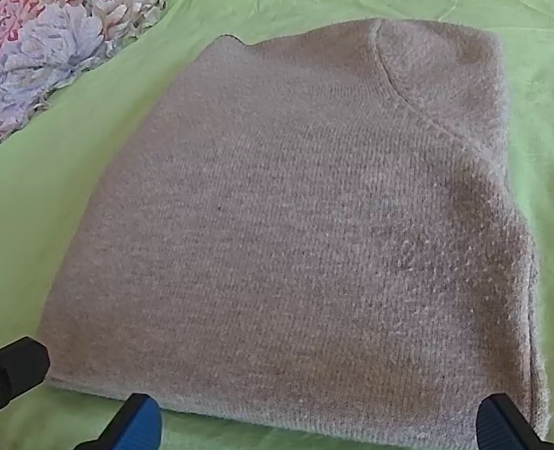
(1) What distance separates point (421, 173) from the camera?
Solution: 7.2 inches
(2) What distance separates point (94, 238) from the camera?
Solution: 8.4 inches
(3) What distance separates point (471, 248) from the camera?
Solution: 6.2 inches
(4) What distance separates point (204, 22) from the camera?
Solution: 22.3 inches
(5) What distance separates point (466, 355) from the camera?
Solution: 5.6 inches
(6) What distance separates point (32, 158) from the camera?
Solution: 17.7 inches
